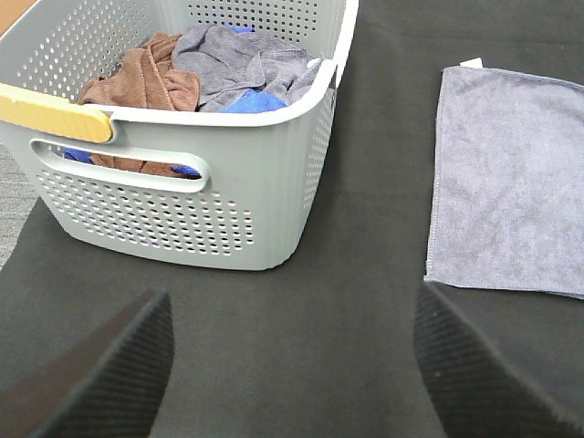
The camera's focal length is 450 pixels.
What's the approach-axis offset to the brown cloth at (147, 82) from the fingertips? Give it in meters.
0.399 meters
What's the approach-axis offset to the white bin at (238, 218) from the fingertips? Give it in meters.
0.207 meters
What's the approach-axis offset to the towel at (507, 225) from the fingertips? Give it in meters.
0.301 meters
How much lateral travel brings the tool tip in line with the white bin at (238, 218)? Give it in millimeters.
left: 35 millimeters
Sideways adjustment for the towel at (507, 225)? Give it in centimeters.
right: 21.7 centimeters
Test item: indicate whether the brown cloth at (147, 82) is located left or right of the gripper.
left
